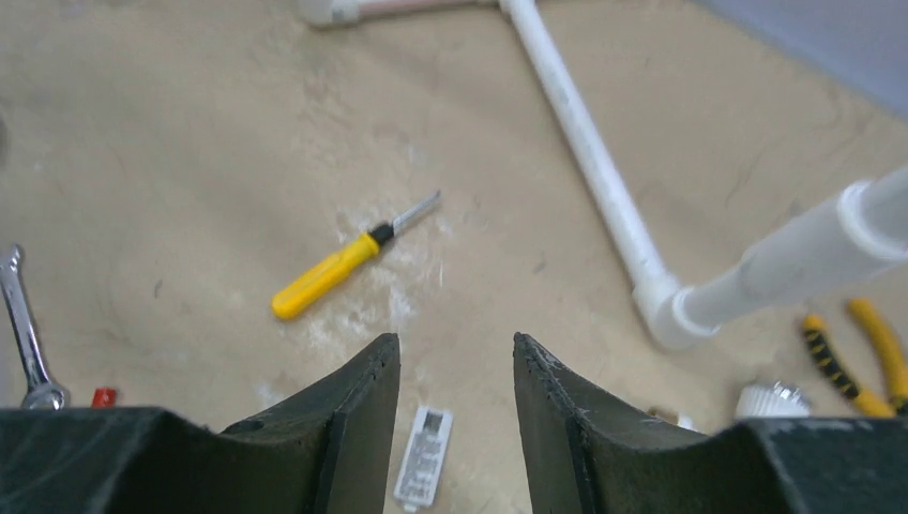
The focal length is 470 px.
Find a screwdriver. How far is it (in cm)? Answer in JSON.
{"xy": [326, 275], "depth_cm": 31.6}
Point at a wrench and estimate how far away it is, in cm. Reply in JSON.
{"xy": [45, 396], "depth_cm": 28.3}
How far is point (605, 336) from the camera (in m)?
0.33
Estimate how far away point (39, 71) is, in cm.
38.6
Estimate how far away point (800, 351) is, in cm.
33.9
